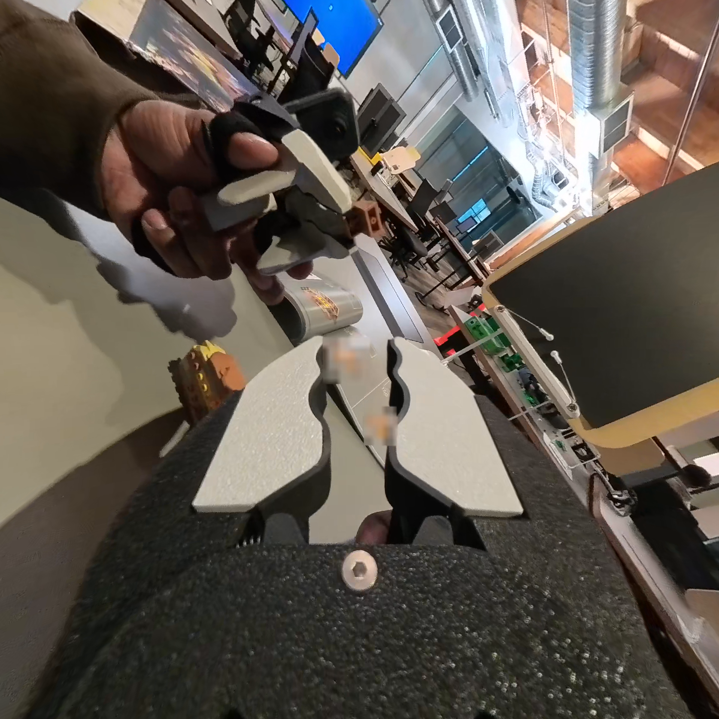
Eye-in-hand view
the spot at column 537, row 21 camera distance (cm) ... 389.9
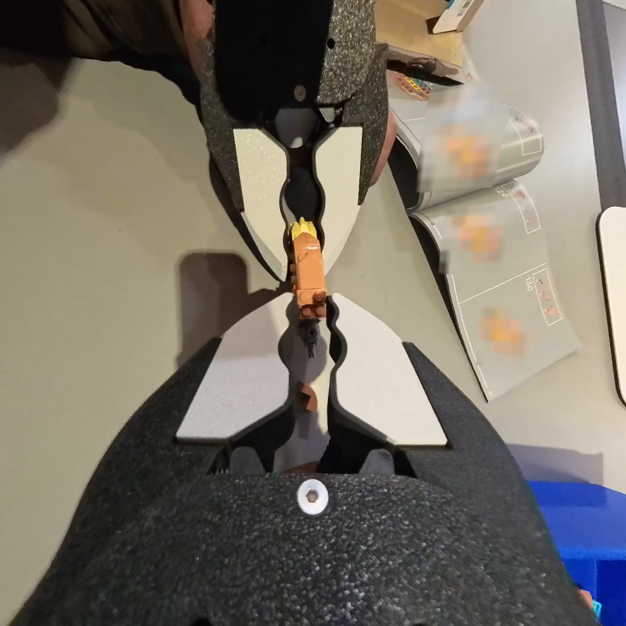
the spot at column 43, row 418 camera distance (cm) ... 16.7
